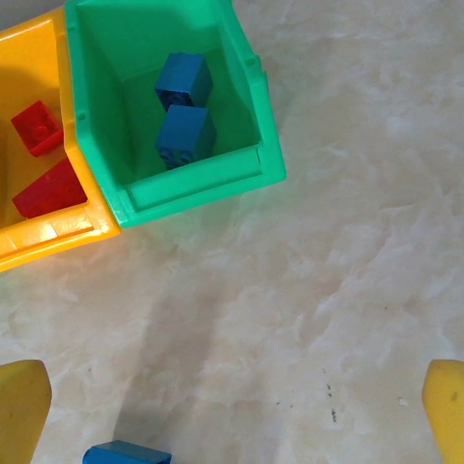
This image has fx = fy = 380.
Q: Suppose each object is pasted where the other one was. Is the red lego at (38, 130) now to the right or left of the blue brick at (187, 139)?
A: Right.
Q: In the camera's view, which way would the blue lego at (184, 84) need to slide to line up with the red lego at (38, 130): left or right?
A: Left.
